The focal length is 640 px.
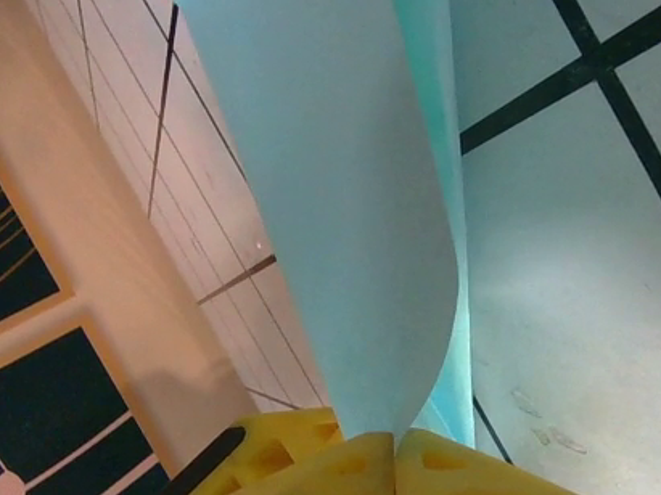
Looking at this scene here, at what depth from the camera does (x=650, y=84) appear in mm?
81

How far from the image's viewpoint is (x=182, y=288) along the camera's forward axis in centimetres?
72.1

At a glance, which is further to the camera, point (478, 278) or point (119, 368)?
point (119, 368)

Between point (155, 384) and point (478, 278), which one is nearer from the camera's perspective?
point (478, 278)

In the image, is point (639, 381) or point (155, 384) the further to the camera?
point (155, 384)

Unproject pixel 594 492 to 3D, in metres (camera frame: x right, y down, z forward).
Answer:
(0.063, 0.059, 0.149)

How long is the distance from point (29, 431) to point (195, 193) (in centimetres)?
42.1

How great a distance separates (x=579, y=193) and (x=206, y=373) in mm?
656

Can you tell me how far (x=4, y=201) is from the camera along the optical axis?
690 millimetres

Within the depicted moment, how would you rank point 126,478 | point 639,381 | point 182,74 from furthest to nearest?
point 126,478 → point 182,74 → point 639,381

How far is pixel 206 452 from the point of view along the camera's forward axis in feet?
0.516

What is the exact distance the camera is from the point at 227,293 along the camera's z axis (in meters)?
0.470

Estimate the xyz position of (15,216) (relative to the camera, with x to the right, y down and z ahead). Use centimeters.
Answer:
(-33.0, -3.3, 69.1)

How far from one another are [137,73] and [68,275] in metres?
0.397

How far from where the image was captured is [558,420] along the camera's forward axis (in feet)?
0.479

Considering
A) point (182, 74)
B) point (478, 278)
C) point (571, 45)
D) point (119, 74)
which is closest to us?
point (571, 45)

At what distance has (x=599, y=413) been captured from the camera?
130 millimetres

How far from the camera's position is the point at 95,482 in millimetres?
678

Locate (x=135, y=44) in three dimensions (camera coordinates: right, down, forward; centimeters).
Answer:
(-9.9, -10.4, 32.8)

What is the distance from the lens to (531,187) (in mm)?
113

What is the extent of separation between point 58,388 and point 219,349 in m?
0.166

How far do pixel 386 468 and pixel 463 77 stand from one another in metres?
0.071
